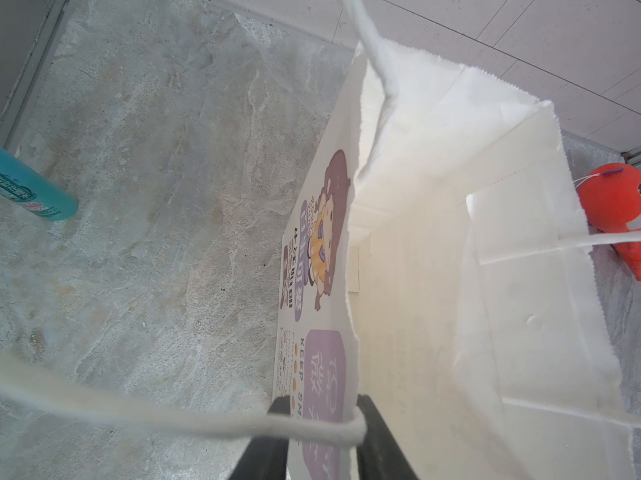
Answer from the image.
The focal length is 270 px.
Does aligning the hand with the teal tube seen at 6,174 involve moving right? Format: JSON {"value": false}
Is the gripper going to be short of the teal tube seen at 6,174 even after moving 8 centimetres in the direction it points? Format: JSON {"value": true}
